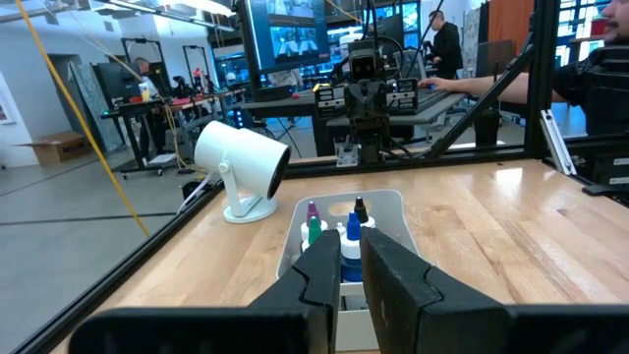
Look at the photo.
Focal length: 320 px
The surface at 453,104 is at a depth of 121.5 cm.
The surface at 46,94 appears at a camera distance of 479.1 cm.
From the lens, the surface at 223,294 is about 40.4 cm away.
